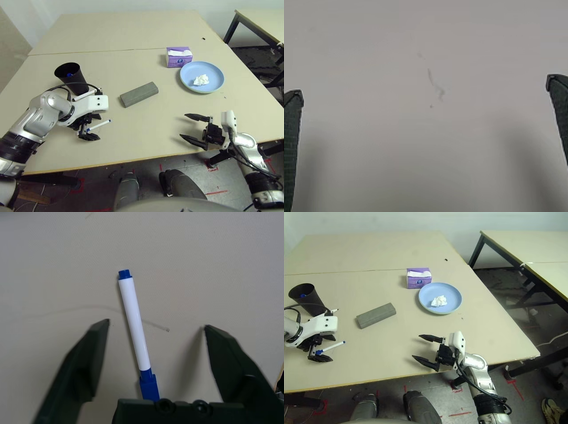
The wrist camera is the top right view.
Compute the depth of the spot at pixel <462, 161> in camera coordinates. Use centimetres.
17.4 cm.
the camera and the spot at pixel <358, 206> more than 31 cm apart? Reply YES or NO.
NO.
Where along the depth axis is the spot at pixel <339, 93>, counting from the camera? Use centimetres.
19.9 cm.
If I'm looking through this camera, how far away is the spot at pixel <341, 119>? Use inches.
7.4 in.
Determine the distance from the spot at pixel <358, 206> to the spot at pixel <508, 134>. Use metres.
0.069 m.
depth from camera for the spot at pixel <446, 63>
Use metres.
0.217 m.
